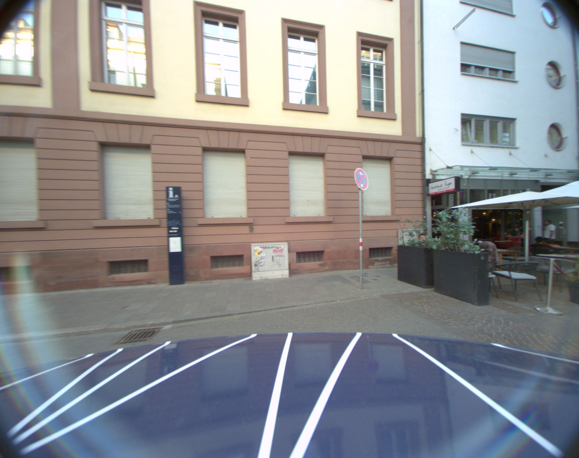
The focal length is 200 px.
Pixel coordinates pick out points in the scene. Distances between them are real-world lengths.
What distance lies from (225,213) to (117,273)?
11.4ft

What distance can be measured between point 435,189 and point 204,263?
8.43 meters

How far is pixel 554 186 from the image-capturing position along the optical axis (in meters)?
9.70

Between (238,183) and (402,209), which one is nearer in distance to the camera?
(238,183)

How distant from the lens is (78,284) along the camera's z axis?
18.0ft

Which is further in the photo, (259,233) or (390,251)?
(390,251)

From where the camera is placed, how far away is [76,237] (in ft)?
18.0

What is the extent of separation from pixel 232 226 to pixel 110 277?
3702 mm

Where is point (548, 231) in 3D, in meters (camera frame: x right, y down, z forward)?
(12.18, 0.00, 9.62)

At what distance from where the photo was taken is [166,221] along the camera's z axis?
5.70 metres

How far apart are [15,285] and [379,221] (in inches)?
424

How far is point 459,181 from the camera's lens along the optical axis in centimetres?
812

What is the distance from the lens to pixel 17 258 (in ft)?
17.3

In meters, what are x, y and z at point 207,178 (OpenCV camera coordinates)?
(-2.60, -1.63, 6.34)

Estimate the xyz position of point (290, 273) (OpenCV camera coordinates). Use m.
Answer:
(0.00, 1.38, 6.67)

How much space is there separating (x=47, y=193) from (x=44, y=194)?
0.06 meters

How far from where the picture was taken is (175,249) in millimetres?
5749

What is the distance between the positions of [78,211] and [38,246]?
1.30 meters

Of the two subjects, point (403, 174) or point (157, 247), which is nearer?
point (157, 247)

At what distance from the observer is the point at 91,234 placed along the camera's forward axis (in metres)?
5.56

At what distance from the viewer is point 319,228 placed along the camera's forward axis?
6.95 metres
